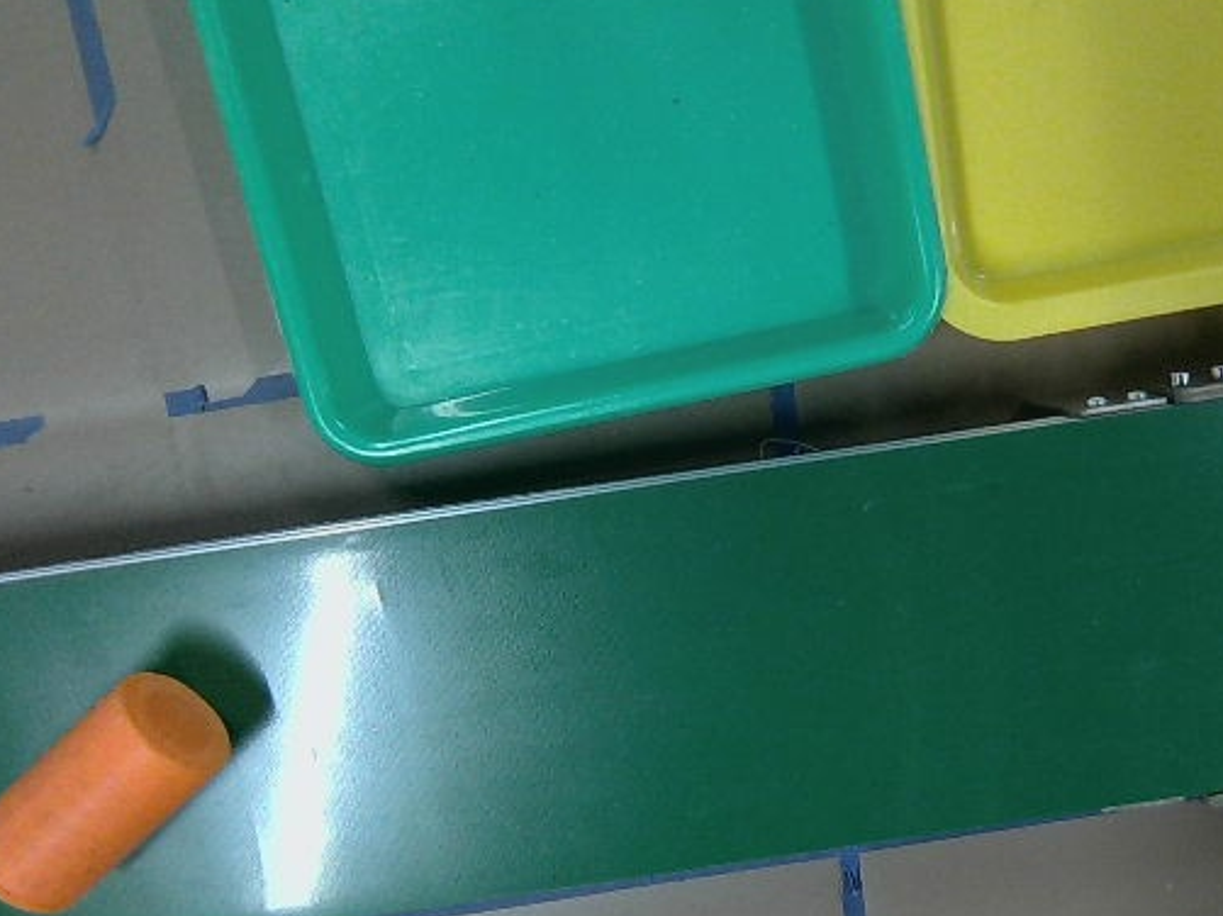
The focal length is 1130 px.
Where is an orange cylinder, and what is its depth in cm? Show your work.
Location: (152, 741)
Endpoints: (53, 749), (142, 842)
Apparent size = √((142 - 53)² + (842 - 749)²) = 129 px
Actual size ≈ 4.5 cm
Depth = focal length · actual size / apparent size = 1130 · 4.5 / 129 = 39.4 cm
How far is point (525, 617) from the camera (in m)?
0.41
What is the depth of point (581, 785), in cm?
42.4
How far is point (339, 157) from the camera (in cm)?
43.9
